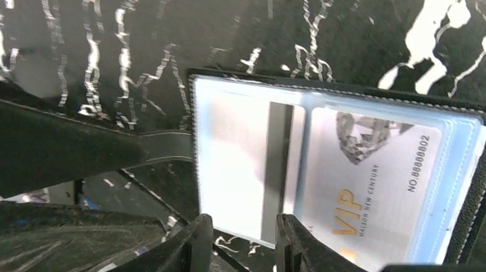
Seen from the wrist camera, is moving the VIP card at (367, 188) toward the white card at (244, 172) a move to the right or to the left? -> left
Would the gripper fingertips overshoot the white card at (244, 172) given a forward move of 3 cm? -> No
